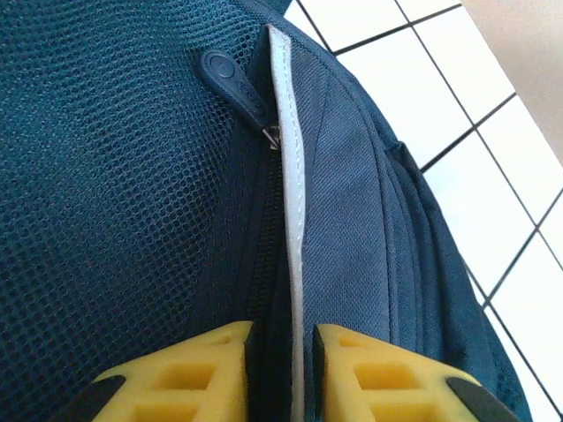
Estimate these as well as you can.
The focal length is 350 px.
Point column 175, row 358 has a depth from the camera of 0.070 m.
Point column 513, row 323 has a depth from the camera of 0.247 m.
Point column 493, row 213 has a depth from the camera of 0.270 m.
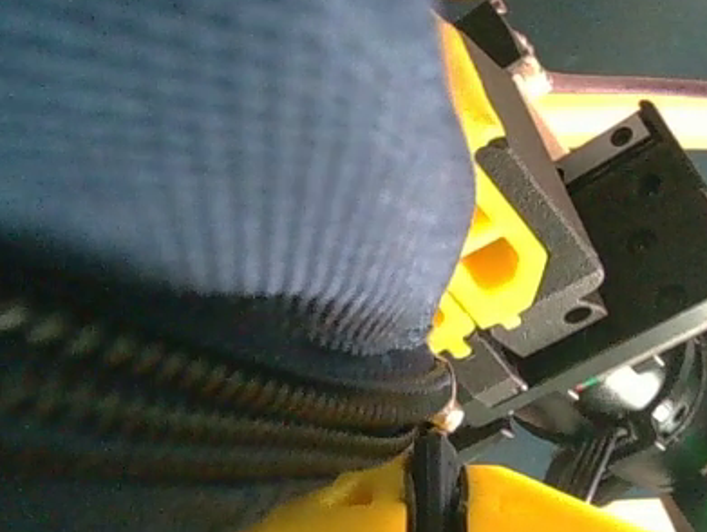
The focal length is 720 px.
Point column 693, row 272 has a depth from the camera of 0.141 m.
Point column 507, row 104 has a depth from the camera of 0.130 m.
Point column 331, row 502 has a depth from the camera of 0.080 m.
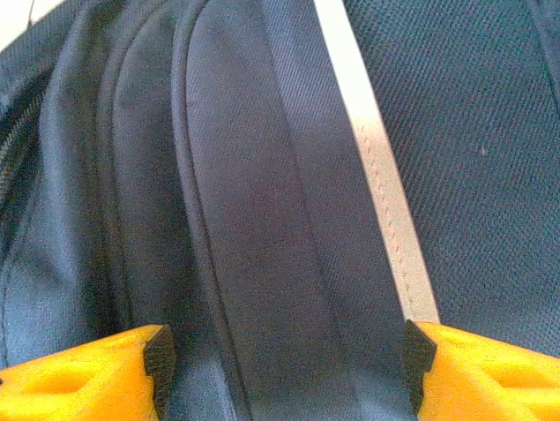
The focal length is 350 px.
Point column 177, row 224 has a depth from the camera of 0.114 m.
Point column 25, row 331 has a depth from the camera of 0.099 m.
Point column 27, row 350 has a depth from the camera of 0.097 m.
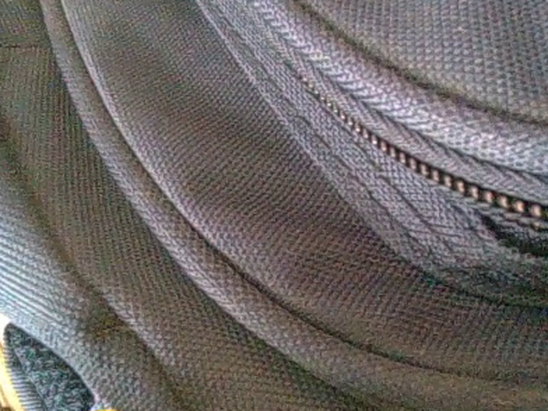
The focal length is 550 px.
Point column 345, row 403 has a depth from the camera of 0.084 m.
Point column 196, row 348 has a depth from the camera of 0.090 m.
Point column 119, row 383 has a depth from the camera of 0.091 m.
